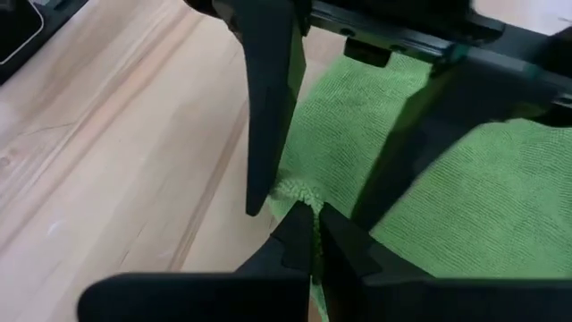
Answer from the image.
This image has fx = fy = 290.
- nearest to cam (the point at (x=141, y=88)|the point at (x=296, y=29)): The point at (x=296, y=29)
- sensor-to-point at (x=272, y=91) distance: 10.3 centimeters
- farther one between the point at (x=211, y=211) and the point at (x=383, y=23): The point at (x=211, y=211)
